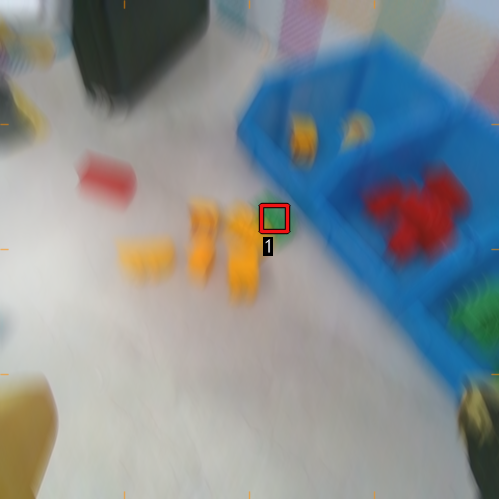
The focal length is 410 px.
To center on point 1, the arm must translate right.
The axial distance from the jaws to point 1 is 39.3 cm.
